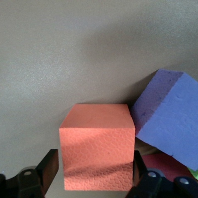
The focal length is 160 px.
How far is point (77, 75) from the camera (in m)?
0.174
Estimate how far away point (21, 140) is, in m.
0.193
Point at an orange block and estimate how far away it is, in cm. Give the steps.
Location: (97, 146)
Edge pixels: (60, 147), (134, 147)
Size in pixels = 134 − 60 = 74 px
True size ≈ 5.8 cm
Distance = focal length × true size ÷ size in pixels = 160 × 5.8 ÷ 74 = 12.5 cm
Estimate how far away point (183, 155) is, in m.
0.131
